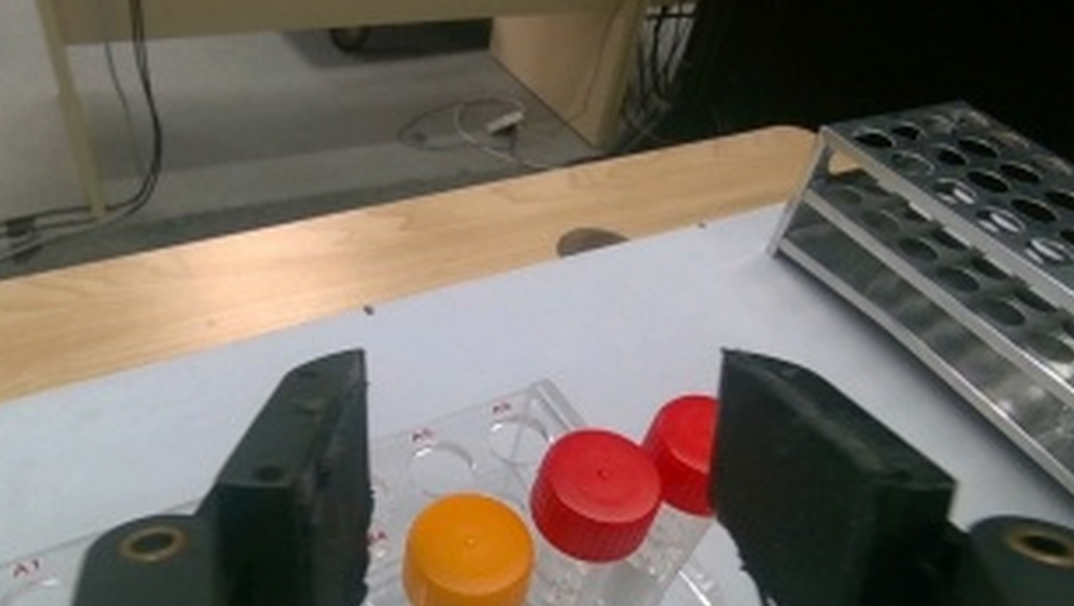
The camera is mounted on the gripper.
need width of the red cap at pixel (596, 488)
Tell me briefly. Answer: Something like 2.0 cm.
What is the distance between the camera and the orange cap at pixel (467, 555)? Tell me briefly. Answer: 12.1 cm, roughly.
